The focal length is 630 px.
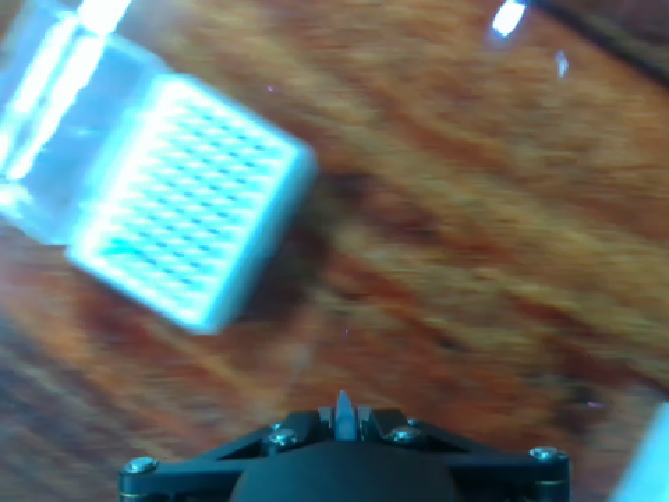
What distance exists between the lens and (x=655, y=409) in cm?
38.3

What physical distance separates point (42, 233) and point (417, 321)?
0.794 feet

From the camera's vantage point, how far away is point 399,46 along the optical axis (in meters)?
0.389

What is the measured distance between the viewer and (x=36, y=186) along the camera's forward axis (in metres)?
0.403

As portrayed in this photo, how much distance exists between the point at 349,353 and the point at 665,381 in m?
0.195

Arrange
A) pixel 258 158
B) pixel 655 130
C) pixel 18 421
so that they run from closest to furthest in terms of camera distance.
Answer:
pixel 258 158
pixel 655 130
pixel 18 421

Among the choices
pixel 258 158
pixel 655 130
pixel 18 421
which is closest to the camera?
pixel 258 158

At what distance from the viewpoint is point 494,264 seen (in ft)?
1.274

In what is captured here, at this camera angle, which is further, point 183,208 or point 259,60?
point 259,60

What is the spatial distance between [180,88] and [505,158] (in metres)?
0.196

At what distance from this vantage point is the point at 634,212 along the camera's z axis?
1.252 ft

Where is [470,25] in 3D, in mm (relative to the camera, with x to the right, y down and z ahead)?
(84, -139, 386)

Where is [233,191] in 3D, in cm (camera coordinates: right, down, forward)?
(-5.4, -3.2, 34.1)

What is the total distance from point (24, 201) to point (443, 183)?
0.866 feet

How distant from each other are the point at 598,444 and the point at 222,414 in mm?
234

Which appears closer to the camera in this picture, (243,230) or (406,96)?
(243,230)

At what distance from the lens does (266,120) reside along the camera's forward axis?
39.6cm

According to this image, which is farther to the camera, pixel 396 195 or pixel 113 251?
pixel 396 195

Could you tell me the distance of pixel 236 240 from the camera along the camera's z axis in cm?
34.1

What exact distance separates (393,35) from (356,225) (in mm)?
120

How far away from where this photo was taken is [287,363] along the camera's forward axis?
39.8 centimetres

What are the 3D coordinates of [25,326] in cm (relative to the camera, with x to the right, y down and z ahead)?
(-19.6, 4.8, 40.9)

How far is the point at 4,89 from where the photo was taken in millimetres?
403
